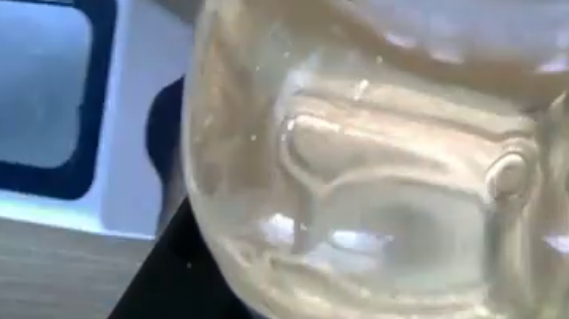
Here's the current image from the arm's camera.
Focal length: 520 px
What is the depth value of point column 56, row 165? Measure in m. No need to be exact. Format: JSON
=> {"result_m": 0.25}
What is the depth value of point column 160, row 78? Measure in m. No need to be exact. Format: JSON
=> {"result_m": 0.27}
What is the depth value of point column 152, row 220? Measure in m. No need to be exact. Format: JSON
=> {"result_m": 0.27}
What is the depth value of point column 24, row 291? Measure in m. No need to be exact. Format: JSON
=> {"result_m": 0.30}
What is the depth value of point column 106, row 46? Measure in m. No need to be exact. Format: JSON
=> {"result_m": 0.24}
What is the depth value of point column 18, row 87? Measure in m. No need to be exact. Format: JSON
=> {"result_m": 0.26}
